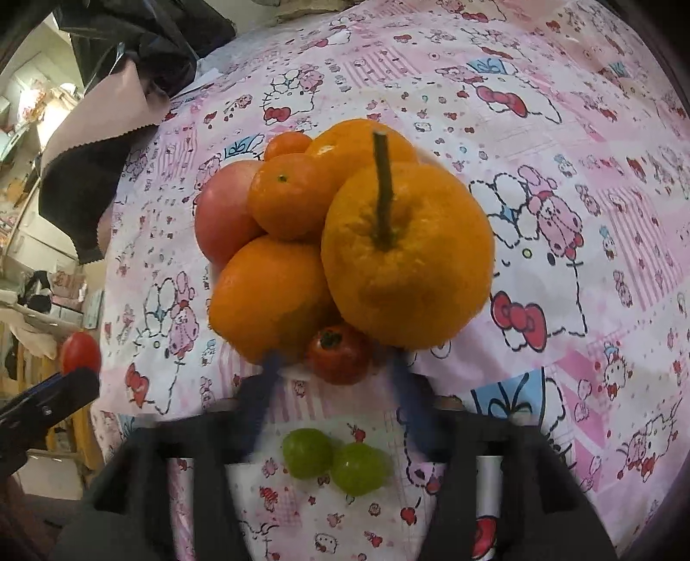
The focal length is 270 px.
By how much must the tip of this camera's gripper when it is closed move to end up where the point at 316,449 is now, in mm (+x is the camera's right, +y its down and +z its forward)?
(-11, 60, 7)

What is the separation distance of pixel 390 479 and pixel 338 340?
101mm

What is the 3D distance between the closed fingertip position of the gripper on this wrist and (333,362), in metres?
0.011

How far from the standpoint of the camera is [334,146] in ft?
0.462

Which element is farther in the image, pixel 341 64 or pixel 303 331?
pixel 341 64

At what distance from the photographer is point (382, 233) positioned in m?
0.068

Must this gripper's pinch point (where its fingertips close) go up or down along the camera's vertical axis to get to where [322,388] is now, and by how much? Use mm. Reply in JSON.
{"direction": "down", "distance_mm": 30}

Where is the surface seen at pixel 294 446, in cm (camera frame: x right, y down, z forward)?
(-2.4, 9.5, 13.7)

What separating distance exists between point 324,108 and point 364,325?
28.2 centimetres

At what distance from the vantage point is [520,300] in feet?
0.467

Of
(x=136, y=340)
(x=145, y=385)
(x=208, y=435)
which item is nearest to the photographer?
(x=208, y=435)

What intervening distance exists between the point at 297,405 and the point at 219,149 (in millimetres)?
328

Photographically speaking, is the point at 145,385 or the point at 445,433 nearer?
the point at 445,433

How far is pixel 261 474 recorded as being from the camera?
0.153 meters

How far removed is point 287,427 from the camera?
16.1 cm

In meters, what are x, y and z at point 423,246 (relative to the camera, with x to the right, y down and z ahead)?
(0.023, -0.011, 0.066)

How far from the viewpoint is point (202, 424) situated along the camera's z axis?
0.068 metres

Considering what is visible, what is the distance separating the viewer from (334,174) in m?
0.128

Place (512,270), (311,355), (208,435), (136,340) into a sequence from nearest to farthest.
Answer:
1. (208,435)
2. (311,355)
3. (512,270)
4. (136,340)

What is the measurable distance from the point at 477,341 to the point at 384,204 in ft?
0.412

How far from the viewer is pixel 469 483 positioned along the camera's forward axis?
0.152 feet

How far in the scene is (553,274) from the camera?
0.445ft

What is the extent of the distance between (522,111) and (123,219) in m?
0.550

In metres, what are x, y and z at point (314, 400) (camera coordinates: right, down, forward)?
(-0.013, 0.075, 0.164)

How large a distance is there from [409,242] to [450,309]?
1.28 inches

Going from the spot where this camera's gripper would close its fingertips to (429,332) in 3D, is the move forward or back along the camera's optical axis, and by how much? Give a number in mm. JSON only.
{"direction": "back", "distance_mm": 36}

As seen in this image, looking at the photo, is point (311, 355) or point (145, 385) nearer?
point (311, 355)
